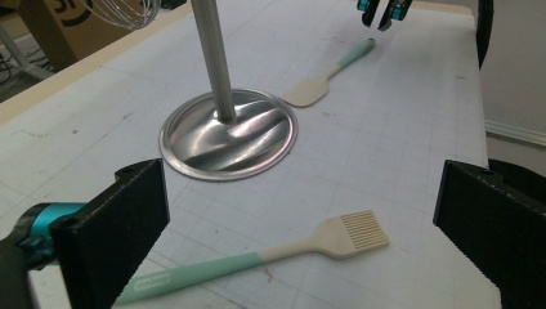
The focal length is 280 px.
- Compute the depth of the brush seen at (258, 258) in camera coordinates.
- Approximately 0.200m.
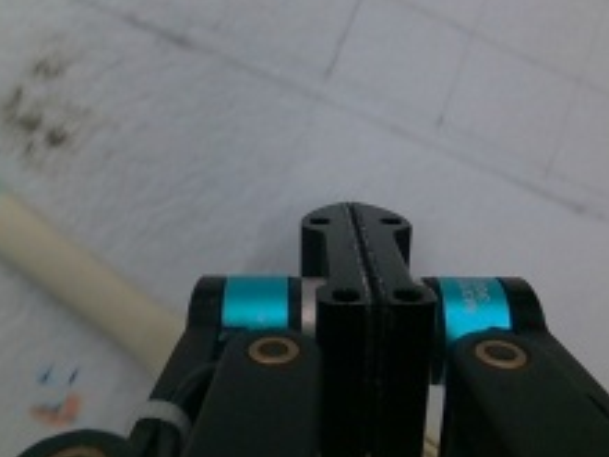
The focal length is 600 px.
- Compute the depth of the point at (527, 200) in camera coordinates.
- Approximately 0.118m.
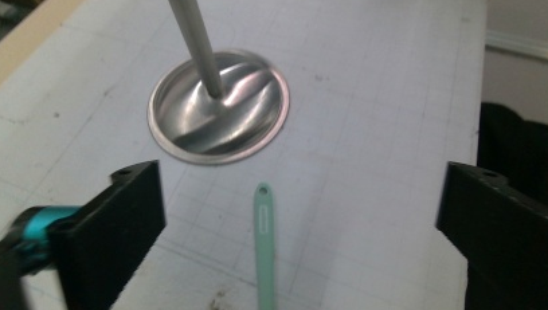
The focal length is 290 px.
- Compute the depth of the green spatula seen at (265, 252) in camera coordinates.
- Approximately 0.232m.
